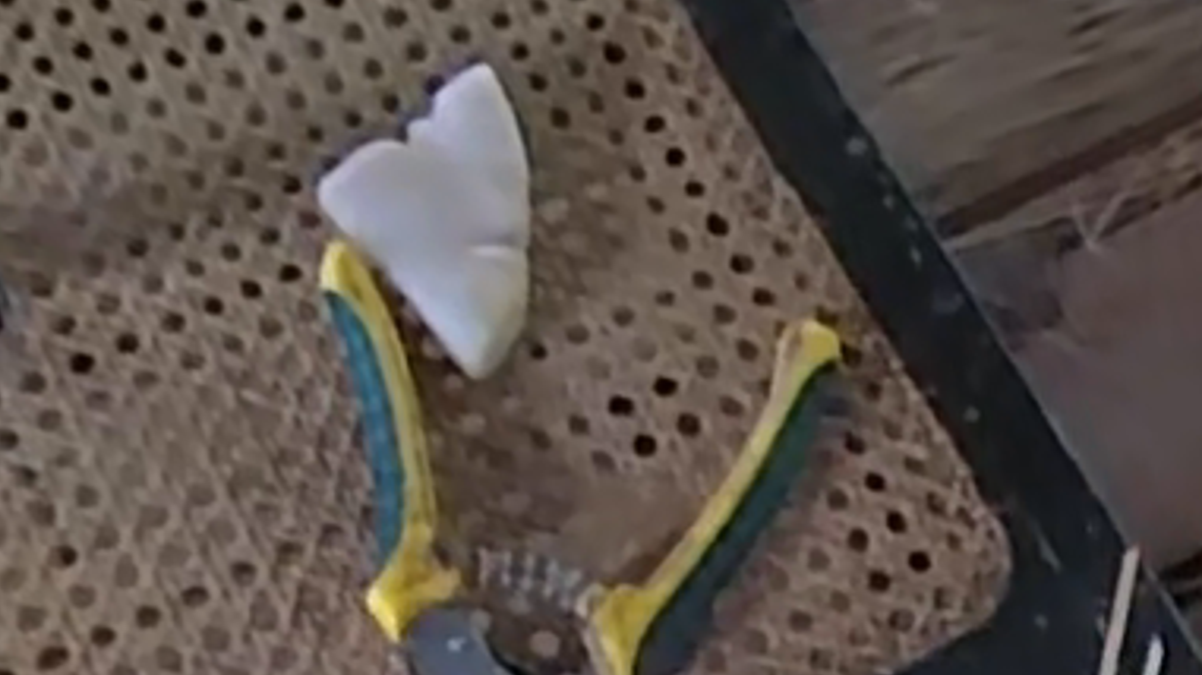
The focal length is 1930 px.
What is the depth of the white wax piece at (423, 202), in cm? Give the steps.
Endpoints: (340, 160), (512, 352)
Actual size ≈ 6.8 cm
Size in the image = √((512 − 340)² + (352 − 160)²) = 258 px
Distance = focal length × actual size ÷ size in the image = 1930 × 6.8 ÷ 258 = 50.9 cm
